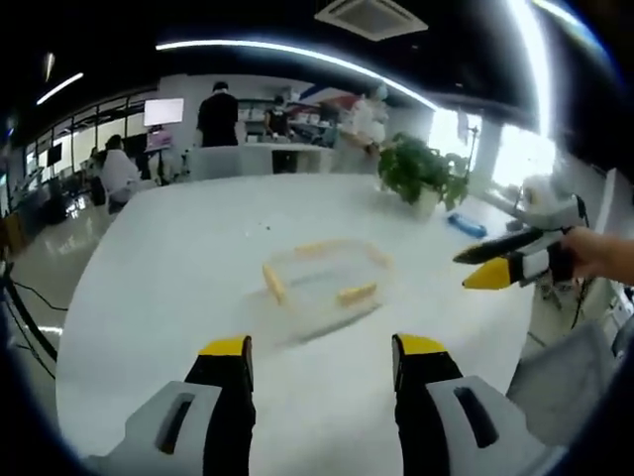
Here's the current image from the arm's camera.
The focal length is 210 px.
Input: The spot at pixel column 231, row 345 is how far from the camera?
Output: About 8.8 cm
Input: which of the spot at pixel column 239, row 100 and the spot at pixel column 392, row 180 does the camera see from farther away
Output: The spot at pixel column 239, row 100
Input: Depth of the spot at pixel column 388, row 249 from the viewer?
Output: About 48.8 cm
